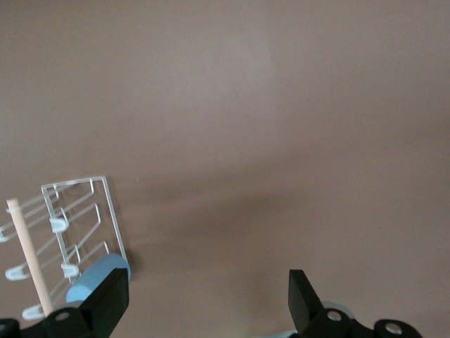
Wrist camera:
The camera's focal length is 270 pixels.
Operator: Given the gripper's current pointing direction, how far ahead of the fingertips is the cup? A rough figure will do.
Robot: 29cm
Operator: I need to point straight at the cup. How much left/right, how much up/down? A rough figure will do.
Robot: left 23cm and down 15cm
